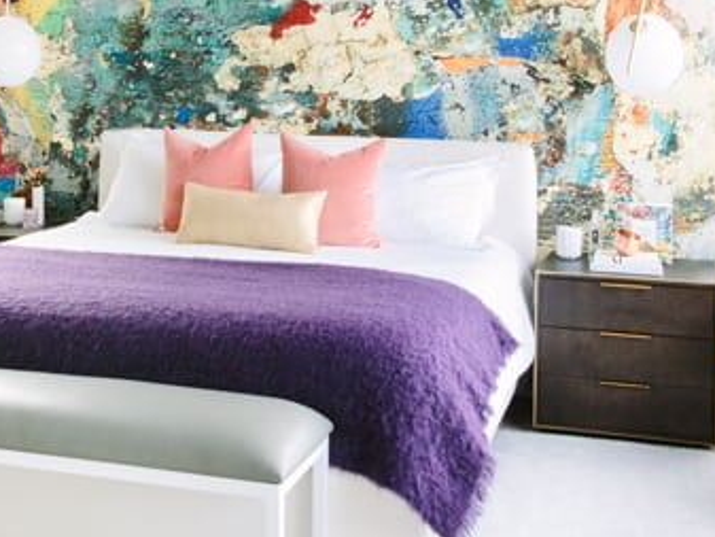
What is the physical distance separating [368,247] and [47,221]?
69.0 inches

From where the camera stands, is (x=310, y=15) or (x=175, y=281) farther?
(x=310, y=15)

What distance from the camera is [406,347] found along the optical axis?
2.80 m

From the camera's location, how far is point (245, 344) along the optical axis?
278 centimetres

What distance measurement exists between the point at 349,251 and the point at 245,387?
4.60 ft

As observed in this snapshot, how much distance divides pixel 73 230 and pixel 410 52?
151 cm

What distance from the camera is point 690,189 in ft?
14.5

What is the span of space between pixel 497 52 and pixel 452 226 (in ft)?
2.52

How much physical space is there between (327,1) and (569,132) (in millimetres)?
1127

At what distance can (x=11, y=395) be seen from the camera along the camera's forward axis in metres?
2.57

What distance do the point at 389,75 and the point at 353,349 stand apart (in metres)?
2.15

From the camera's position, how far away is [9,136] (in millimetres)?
5212

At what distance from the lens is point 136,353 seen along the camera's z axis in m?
2.83

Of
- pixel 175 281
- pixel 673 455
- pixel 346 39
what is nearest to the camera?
pixel 175 281

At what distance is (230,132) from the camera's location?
4809mm

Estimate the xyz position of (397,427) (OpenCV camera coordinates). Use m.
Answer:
(0.09, 0.35, 2.63)

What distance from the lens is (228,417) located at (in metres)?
2.45

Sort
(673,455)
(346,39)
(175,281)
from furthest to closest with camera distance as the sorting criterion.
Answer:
(346,39) → (673,455) → (175,281)

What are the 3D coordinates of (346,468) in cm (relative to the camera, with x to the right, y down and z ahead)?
(-2, 45, 265)

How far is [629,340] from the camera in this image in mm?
4038

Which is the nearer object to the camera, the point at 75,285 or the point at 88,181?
the point at 75,285

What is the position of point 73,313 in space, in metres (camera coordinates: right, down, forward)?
(-0.72, 0.11, 2.95)

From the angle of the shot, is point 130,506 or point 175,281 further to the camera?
point 175,281
